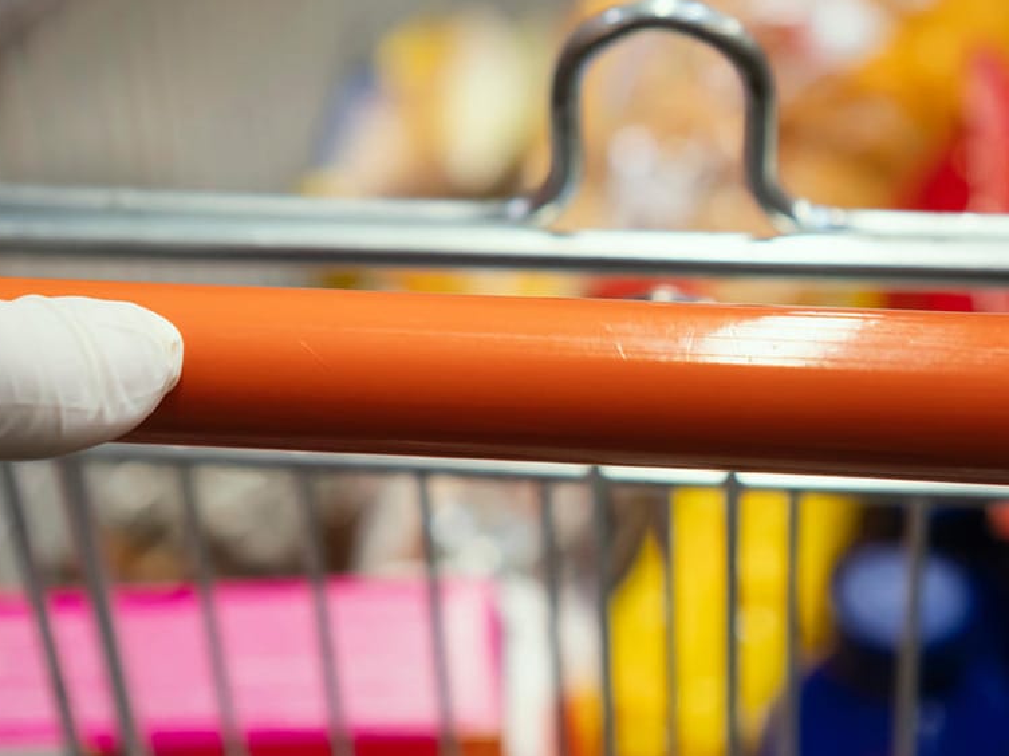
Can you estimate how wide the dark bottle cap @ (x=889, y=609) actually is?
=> 48 millimetres
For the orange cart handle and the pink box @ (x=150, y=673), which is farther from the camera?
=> the pink box
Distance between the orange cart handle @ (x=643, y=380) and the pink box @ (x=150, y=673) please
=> 279 millimetres
